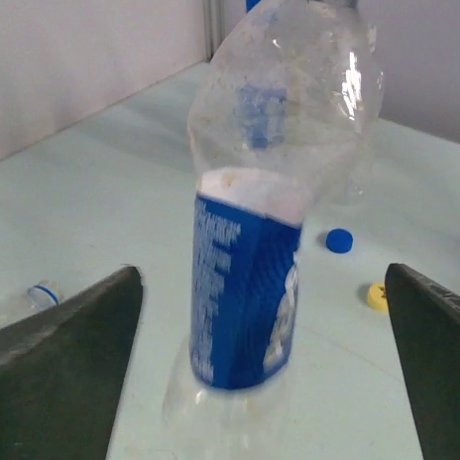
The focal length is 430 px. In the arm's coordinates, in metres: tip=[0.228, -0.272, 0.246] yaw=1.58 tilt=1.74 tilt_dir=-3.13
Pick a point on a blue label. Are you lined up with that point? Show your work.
Blue label: pixel (244, 295)
Spot straight below the gripper: (262, 273)
Gap right in the image ≈ -0.006 m
Gap up in the image ≈ -0.005 m
Image right, in the arm's axes = (cos(yaw), sin(yaw)) = (cos(1.58), sin(1.58)) = (-0.009, 1.000)
Image up, in the arm's axes = (-sin(yaw), cos(yaw)) = (-1.000, -0.009)
Move = gap right · image right + gap up · image up = -0.006 · (-0.009, 1.000) + (-0.005) · (-1.000, -0.009) = (0.005, -0.006) m
Goal = tip + move = (0.228, -0.272) + (0.005, -0.006) = (0.233, -0.278) m
Distance to move = √(0.005² + (-0.006)²) = 0.008 m
Lined up (within 0.02 m)? 0.008 < 0.02, so yes
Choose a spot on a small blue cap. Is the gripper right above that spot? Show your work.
Small blue cap: pixel (338, 239)
Spot straight below the gripper: (262, 273)
Gap right in the image ≈ 0.086 m
Gap up in the image ≈ 0.253 m
Image right, in the arm's axes = (cos(yaw), sin(yaw)) = (cos(1.58), sin(1.58)) = (-0.009, 1.000)
Image up, in the arm's axes = (-sin(yaw), cos(yaw)) = (-1.000, -0.009)
Move = gap right · image right + gap up · image up = 0.086 · (-0.009, 1.000) + 0.253 · (-1.000, -0.009) = (-0.254, 0.084) m
Goal = tip + move = (0.228, -0.272) + (-0.254, 0.084) = (-0.026, -0.188) m
Distance to move = √((-0.254)² + 0.084²) = 0.268 m
Lined up (within 0.02 m)? 0.268 ≥ 0.02, so no
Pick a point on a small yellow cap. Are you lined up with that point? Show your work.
Small yellow cap: pixel (376, 296)
Spot straight below the gripper: (262, 273)
Gap right in the image ≈ 0.115 m
Gap up in the image ≈ 0.172 m (as if seen from straight overhead; perspective puts the point's pixel below the landing spot)
Image right, in the arm's axes = (cos(yaw), sin(yaw)) = (cos(1.58), sin(1.58)) = (-0.009, 1.000)
Image up, in the arm's axes = (-sin(yaw), cos(yaw)) = (-1.000, -0.009)
Move = gap right · image right + gap up · image up = 0.115 · (-0.009, 1.000) + 0.172 · (-1.000, -0.009) = (-0.173, 0.113) m
Goal = tip + move = (0.228, -0.272) + (-0.173, 0.113) = (0.055, -0.159) m
Distance to move = √((-0.173)² + 0.113²) = 0.207 m
Lined up (within 0.02 m)? 0.207 ≥ 0.02, so no
